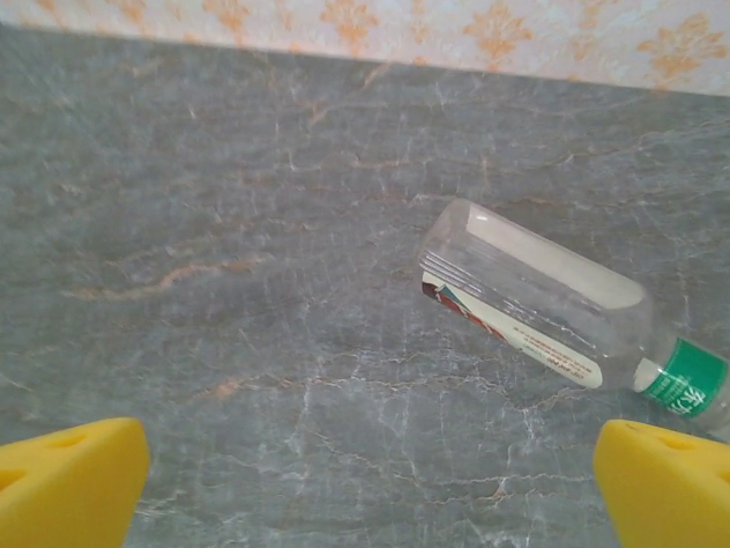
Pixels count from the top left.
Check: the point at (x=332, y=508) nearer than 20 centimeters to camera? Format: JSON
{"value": false}

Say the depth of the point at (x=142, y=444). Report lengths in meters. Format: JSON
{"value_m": 0.095}

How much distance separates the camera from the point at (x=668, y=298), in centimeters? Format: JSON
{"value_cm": 29.9}

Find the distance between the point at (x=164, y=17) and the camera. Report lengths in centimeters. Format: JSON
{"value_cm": 51.5}

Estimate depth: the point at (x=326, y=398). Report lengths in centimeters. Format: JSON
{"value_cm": 31.1}

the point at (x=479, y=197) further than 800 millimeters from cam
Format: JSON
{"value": false}

